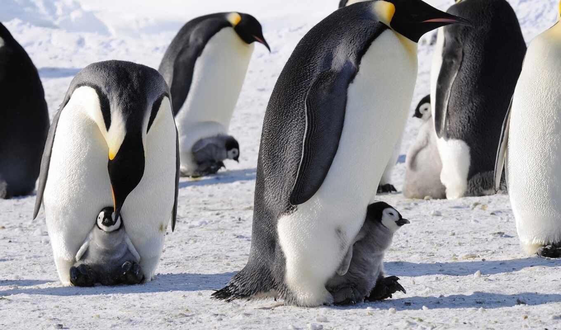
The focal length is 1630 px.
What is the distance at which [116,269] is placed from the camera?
7.33 metres

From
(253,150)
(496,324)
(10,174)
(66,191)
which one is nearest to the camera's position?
(496,324)

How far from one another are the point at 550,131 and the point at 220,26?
9262 millimetres

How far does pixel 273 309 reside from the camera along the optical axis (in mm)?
6113

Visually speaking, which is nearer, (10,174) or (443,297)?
(443,297)

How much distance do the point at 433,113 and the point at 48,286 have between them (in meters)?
5.65

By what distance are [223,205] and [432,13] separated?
658 centimetres

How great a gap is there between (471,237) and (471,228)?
22.0 inches

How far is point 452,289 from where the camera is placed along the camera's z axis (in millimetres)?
6598

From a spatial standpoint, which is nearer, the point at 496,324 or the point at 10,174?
the point at 496,324

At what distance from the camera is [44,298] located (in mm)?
6785

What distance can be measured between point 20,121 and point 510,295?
892cm

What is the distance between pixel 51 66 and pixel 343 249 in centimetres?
2762

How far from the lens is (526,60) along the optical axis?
8.07 meters

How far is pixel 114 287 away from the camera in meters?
7.29

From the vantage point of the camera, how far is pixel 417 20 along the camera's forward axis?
635cm

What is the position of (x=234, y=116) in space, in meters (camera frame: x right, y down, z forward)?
(-0.65, -0.69, 23.19)

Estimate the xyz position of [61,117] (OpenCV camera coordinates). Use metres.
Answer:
(-1.00, -0.22, 7.44)

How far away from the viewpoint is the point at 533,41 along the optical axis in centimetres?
808

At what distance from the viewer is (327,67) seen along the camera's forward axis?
239 inches

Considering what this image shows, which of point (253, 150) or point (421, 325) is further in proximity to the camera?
point (253, 150)

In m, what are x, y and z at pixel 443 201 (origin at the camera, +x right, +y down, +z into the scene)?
(1.20, 0.27, 11.99)

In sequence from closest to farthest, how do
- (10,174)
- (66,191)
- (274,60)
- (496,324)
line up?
(496,324), (66,191), (10,174), (274,60)
